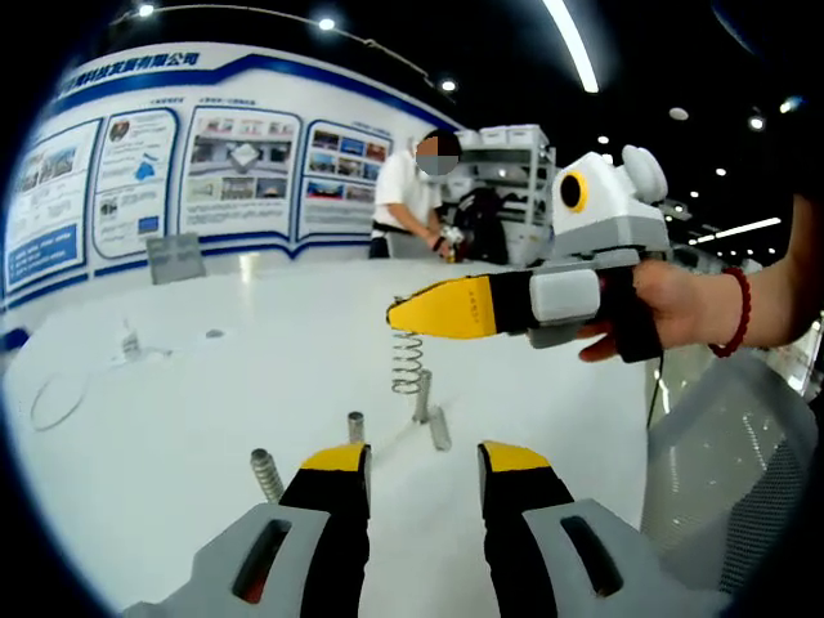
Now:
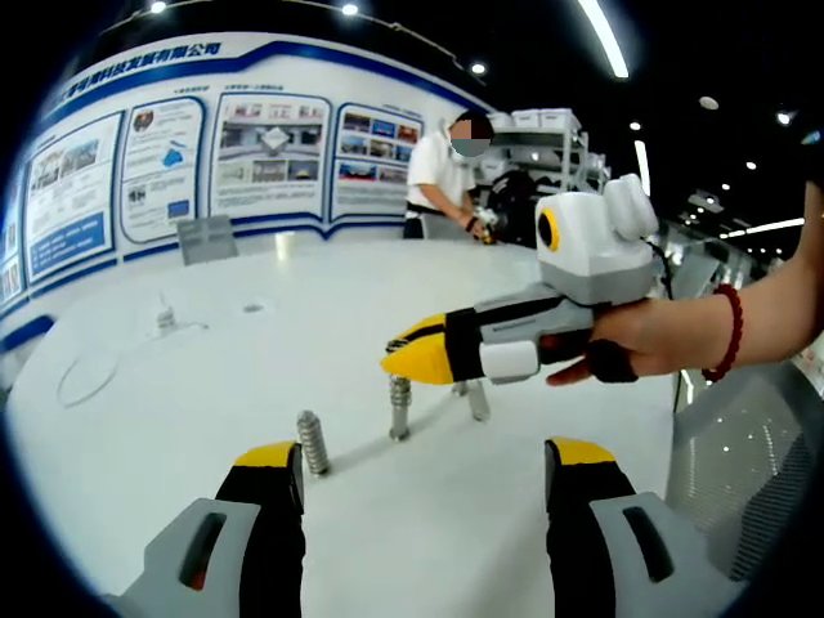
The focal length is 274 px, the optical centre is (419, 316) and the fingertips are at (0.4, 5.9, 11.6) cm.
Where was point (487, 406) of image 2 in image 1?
[448, 435]
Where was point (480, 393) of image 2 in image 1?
[441, 421]
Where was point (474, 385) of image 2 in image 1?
[435, 413]
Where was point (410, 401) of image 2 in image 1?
[363, 436]
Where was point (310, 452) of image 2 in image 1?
[269, 488]
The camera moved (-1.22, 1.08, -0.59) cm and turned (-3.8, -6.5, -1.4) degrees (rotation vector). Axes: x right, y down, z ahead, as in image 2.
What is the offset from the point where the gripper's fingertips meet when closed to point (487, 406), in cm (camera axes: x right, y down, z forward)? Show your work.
Match in image 1: (448, 435)
Lens distortion: too large to triangulate
Estimated depth ≈ 24.7 cm
Right of the camera ≈ 6.6 cm
Down from the camera ≈ 8.7 cm
Offset = (right, down, depth) - fingertips = (6.6, 8.7, 24.7) - (0.4, 5.9, 11.6) = (6.2, 2.8, 13.1) cm
If I closed now, would that point be between the fingertips? no
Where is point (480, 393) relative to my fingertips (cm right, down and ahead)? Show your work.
Match in image 1: (441, 421)
Lens distortion: too large to triangulate
Estimated depth ≈ 26.3 cm
Right of the camera ≈ 6.2 cm
Down from the camera ≈ 7.8 cm
Offset = (right, down, depth) - fingertips = (6.2, 7.8, 26.3) - (0.4, 5.9, 11.6) = (5.8, 1.9, 14.7) cm
If I closed now, would that point be between the fingertips? no
